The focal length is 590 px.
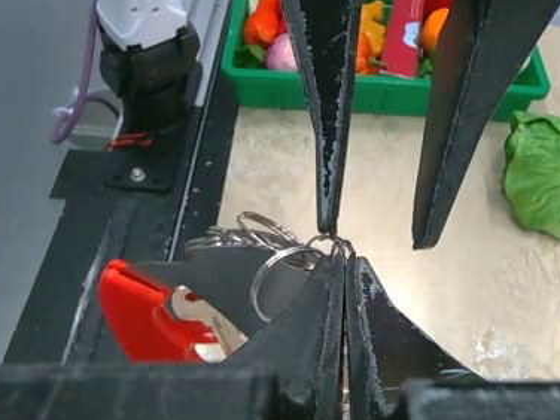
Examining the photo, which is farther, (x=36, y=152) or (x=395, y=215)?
(x=36, y=152)

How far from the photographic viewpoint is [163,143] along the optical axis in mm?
650

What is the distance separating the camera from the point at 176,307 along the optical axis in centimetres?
18.5

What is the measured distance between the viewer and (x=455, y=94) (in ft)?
0.436

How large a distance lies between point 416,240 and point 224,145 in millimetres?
520

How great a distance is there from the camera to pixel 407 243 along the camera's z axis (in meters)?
0.583

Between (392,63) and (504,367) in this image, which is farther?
(392,63)

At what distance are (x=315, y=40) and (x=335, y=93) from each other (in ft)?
0.044

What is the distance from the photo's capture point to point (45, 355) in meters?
0.514

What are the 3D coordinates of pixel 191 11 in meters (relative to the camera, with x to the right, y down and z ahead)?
(-0.118, -0.268, 0.802)

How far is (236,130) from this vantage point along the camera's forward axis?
0.676 meters

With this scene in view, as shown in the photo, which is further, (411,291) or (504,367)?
(411,291)

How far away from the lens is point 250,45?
0.695 meters

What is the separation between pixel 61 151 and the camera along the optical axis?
649mm

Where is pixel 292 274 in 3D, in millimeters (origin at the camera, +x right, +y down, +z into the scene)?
(4, 17, 156)

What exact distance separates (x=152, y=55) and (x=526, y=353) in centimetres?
43.9

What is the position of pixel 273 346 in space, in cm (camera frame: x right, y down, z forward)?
(-0.1, 2.0, 8.8)

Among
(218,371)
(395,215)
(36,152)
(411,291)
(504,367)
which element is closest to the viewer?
(218,371)

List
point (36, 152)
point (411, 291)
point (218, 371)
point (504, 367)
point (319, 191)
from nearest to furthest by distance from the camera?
point (218, 371) < point (319, 191) < point (504, 367) < point (411, 291) < point (36, 152)

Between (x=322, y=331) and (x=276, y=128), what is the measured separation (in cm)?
59.5

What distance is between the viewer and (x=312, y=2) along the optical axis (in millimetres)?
125

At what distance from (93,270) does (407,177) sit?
330 mm

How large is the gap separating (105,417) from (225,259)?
0.428ft
